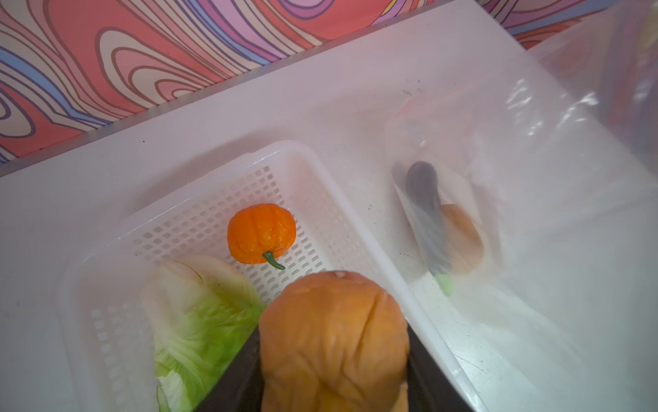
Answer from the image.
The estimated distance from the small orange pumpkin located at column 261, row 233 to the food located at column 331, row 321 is 20.2 centimeters.
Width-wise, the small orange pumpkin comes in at 7.7 centimeters.
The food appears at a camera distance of 6.8 centimeters.
